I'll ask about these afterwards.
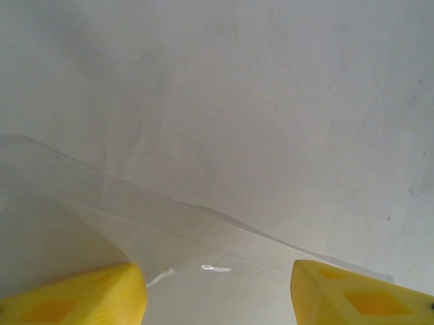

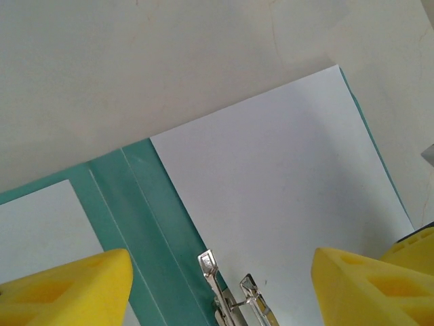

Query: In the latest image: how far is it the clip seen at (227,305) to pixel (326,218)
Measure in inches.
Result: approx. 4.3 in
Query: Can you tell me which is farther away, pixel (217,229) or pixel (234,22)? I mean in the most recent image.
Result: pixel (234,22)
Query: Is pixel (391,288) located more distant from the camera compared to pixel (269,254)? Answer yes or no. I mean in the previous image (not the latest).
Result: no
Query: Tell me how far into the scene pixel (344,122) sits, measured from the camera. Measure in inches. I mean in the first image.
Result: approx. 4.6 in
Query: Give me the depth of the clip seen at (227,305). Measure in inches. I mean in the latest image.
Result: approx. 6.3 in
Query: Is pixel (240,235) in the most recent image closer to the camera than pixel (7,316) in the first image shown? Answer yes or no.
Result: no
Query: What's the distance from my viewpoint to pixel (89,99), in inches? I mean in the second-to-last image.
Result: approx. 2.9 in
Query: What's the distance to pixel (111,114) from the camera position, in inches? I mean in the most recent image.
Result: approx. 6.1 in
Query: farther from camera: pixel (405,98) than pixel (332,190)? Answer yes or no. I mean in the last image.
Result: yes
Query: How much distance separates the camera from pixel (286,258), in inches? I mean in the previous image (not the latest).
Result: approx. 4.5 in
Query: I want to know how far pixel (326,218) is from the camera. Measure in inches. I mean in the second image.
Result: approx. 8.6 in
